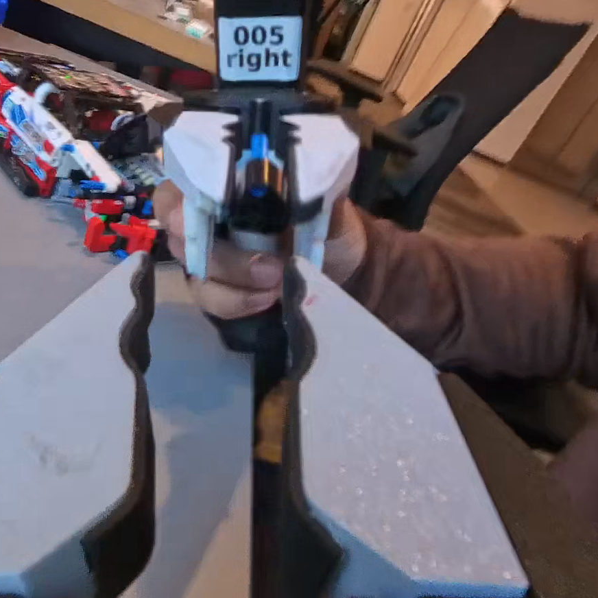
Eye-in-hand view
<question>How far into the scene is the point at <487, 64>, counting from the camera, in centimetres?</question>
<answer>134.9 centimetres</answer>
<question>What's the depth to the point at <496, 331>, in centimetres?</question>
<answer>43.3 centimetres</answer>
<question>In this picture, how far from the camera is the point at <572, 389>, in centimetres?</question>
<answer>50.1 centimetres</answer>
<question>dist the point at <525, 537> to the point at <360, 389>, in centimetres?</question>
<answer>3.1 centimetres</answer>
